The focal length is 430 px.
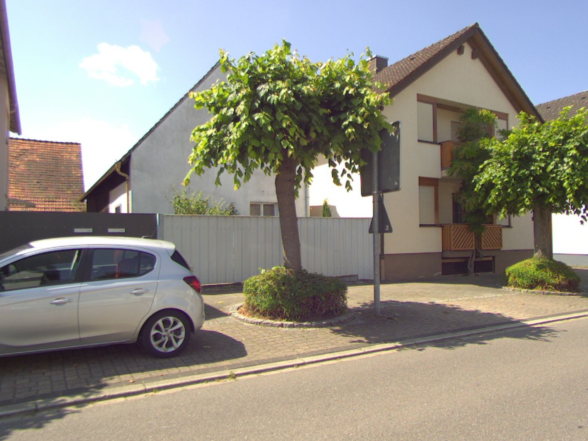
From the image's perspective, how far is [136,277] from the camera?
17.5 ft

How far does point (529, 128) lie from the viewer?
12.3 m

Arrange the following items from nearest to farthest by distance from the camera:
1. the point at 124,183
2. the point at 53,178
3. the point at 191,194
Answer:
the point at 191,194 < the point at 124,183 < the point at 53,178

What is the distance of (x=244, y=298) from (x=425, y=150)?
9.64 metres

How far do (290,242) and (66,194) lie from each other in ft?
79.1

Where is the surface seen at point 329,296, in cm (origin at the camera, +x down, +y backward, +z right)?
(136, -792, 66)

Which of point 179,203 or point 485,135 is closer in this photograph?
point 179,203

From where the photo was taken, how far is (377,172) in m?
8.53

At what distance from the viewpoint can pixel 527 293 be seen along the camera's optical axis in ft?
36.3

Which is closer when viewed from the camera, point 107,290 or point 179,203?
point 107,290

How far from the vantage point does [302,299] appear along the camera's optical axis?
780 centimetres

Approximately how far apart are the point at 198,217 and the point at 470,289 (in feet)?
24.2

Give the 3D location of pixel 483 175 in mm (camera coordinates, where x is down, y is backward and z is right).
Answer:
(-1318, -13287, 5795)

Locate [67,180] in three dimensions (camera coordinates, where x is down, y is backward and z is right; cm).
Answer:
(-252, -2814, -1499)

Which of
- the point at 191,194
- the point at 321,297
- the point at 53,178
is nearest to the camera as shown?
the point at 321,297

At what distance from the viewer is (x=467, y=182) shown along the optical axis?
1525cm

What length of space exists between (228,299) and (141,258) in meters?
3.73

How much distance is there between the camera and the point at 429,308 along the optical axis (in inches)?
342

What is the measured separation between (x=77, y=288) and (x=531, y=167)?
1146 cm

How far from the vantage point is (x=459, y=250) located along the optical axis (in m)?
15.5

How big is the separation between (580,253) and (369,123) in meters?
19.9

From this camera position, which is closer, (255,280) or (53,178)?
(255,280)

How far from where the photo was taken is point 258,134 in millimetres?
7014
